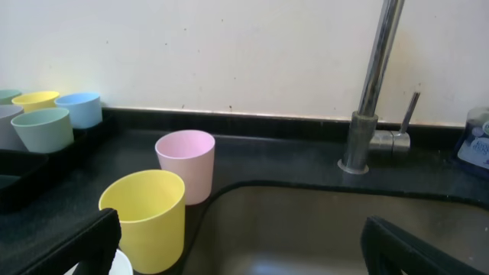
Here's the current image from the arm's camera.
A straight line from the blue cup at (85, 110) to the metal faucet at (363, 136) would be 0.480 metres long.
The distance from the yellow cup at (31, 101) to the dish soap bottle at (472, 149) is 0.787 metres.
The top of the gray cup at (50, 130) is 0.085 metres above the countertop.
